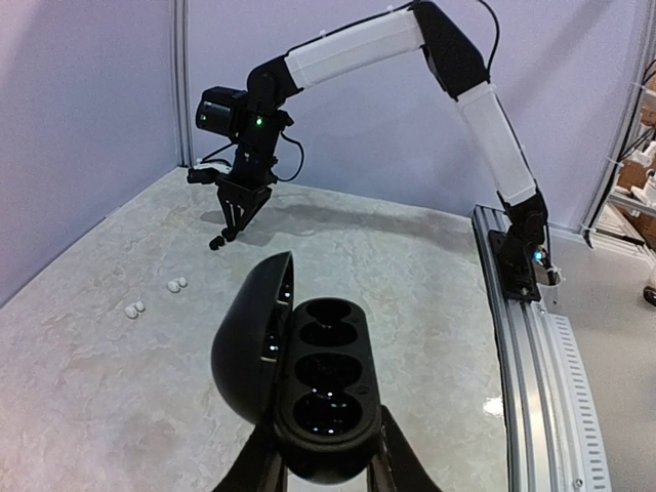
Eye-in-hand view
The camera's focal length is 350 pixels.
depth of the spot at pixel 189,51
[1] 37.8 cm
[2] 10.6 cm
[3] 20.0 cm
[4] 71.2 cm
4
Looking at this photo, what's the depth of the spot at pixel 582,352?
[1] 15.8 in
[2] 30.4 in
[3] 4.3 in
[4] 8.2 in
1
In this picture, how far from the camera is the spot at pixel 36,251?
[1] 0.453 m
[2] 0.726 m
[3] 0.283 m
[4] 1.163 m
1
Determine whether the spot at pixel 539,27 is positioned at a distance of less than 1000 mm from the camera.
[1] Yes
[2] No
1
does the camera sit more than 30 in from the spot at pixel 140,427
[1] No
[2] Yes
1
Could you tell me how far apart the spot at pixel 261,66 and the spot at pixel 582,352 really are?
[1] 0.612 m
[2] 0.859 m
1
